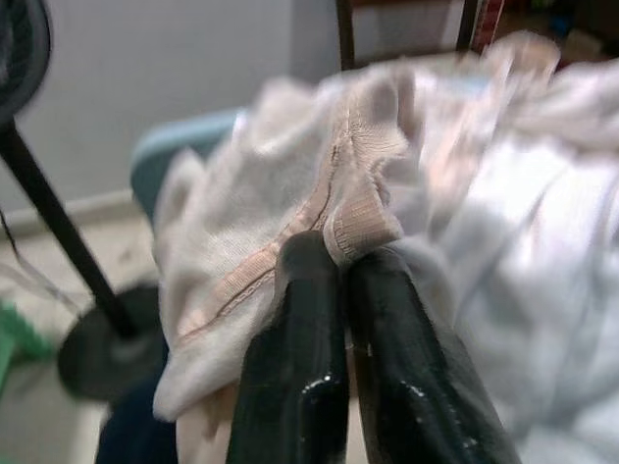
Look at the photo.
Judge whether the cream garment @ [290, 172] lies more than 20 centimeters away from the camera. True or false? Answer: false
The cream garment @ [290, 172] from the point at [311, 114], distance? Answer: 2.1 centimeters
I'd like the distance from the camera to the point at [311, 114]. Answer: 13.3 centimeters
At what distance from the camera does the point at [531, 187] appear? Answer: 16.0 centimeters
